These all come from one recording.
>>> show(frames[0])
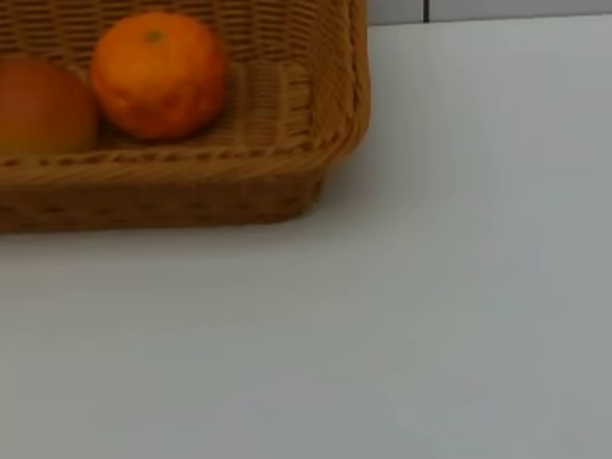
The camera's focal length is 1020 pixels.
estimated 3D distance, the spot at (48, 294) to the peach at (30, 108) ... 10 cm.
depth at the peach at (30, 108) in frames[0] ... 54 cm.
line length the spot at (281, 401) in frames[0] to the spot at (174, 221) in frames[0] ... 13 cm.
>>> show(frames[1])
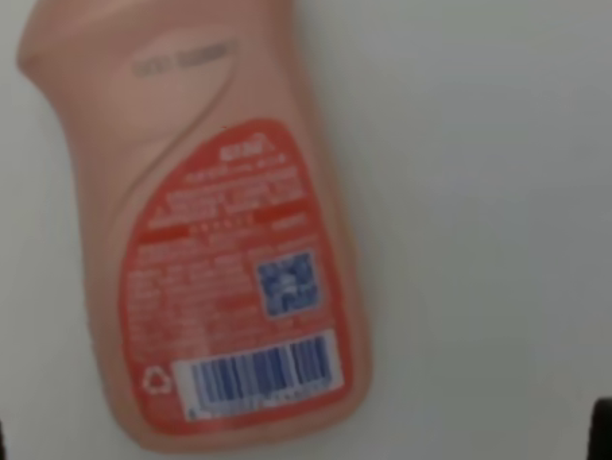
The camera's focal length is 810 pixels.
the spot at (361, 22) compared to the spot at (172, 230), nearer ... The spot at (172, 230).
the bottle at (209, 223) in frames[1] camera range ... 15 cm.
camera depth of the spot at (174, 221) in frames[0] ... 55 cm.
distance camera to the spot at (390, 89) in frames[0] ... 64 cm.
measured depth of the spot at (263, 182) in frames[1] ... 15 cm.
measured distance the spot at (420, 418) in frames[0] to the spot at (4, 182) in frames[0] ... 22 cm.
